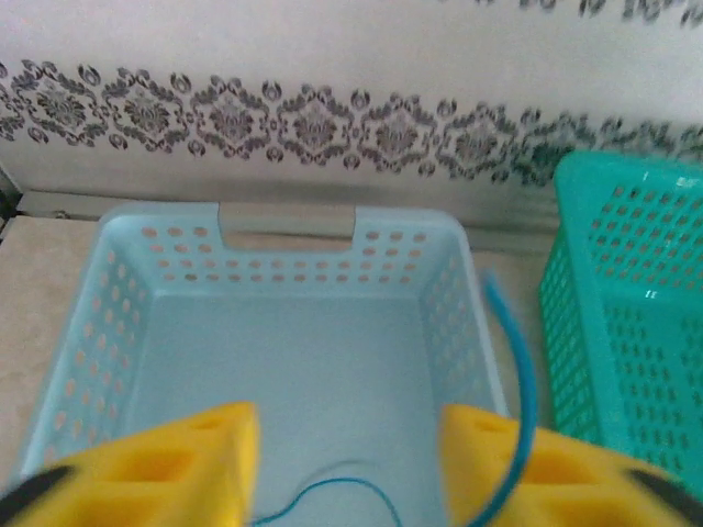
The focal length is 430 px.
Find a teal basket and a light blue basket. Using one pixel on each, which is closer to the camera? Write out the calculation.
Teal basket: pixel (621, 288), depth: about 33.4 cm
Light blue basket: pixel (349, 345), depth: about 29.3 cm
Comparison: 29.3 < 33.4
Closer: light blue basket
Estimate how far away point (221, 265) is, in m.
0.282
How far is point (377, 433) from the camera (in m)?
0.264
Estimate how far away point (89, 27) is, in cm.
25.4
